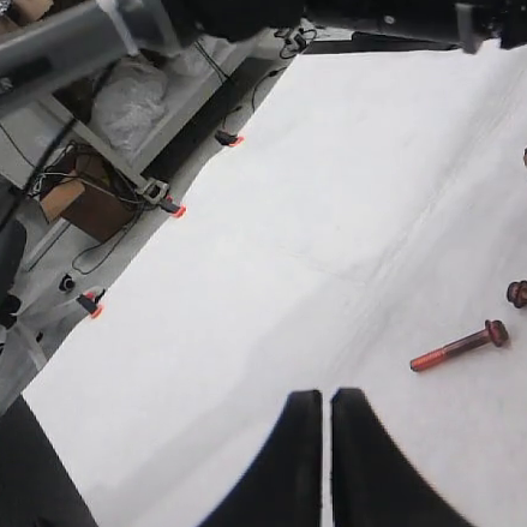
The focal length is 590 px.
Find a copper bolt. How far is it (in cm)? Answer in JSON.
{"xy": [493, 334], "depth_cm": 41.2}
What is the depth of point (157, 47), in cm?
33.4
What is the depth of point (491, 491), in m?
0.364
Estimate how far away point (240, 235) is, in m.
0.690
